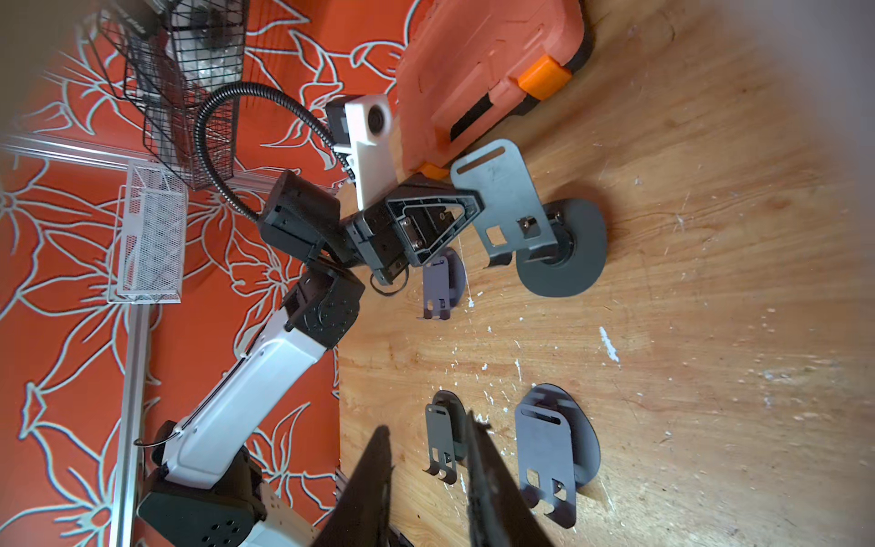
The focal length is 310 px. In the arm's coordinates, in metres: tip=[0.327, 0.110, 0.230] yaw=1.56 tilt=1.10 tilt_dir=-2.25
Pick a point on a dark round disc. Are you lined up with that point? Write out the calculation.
Dark round disc: at (557, 280)
Spot straight below the gripper: (690, 370)
Error right in the picture: about -0.085 m
Error up in the picture: about 0.063 m
Picture right, in the arm's axes = (cos(yaw), sin(yaw)) = (cos(1.56), sin(1.56)) = (0.011, 1.000)
Picture up, in the arm's axes = (-sin(yaw), cos(yaw)) = (-1.000, 0.011)
Move = error right * picture right + error up * picture up = -0.085 * (0.011, 1.000) + 0.063 * (-1.000, 0.011) = (-0.064, -0.084) m
Goal = tip + move = (0.327, 0.110) + (-0.064, -0.084) = (0.263, 0.026) m
Length of the move = sqrt((-0.064)^2 + (-0.084)^2) = 0.106 m
Lined up (within 0.02 m)? 0.106 >= 0.02, so no
